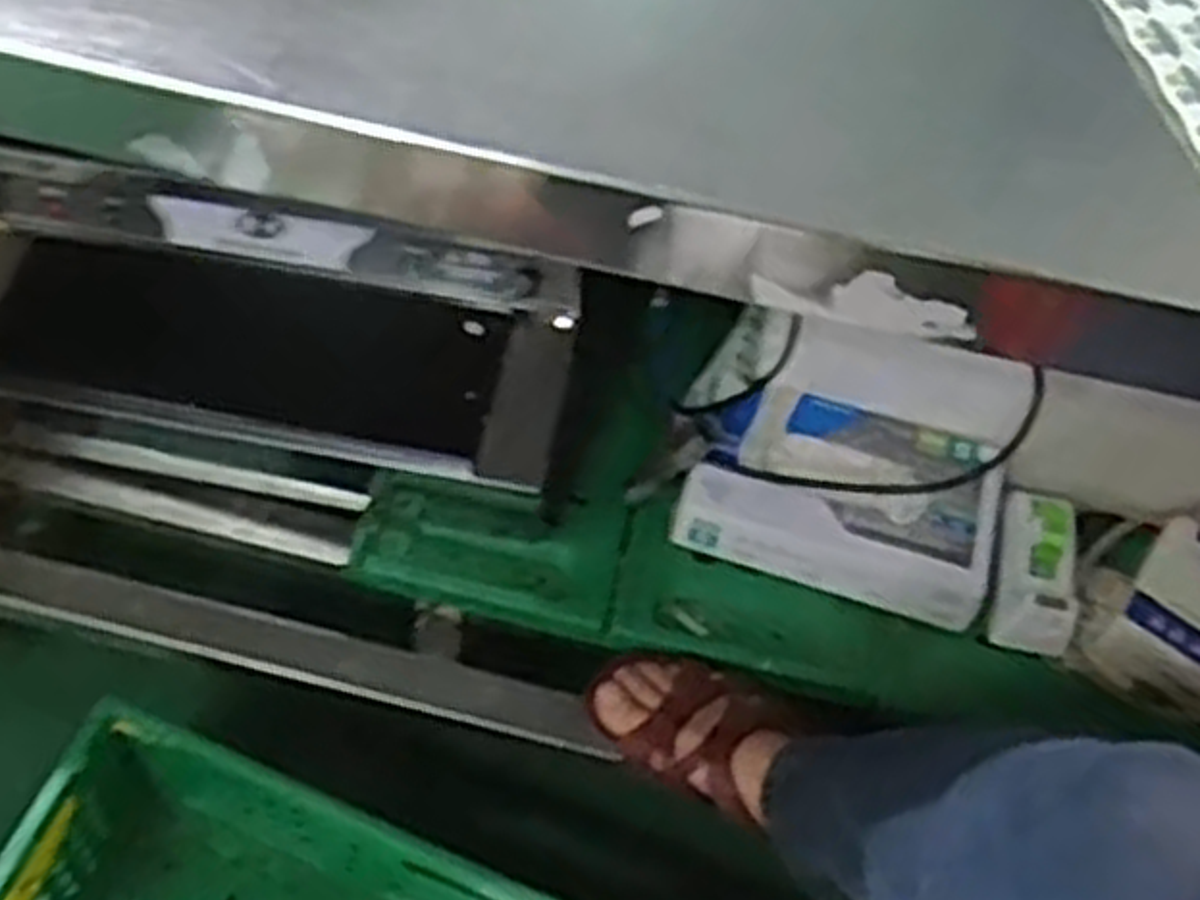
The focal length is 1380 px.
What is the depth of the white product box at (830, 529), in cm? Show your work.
Edges: (691, 470), (993, 560)
True size ≈ 24.0 cm
Size in pixels = √((993 - 691)² + (560 - 470)²) = 315 px
Depth = focal length × true size / size in pixels = 1380 × 24.0 / 315 = 105.1 cm
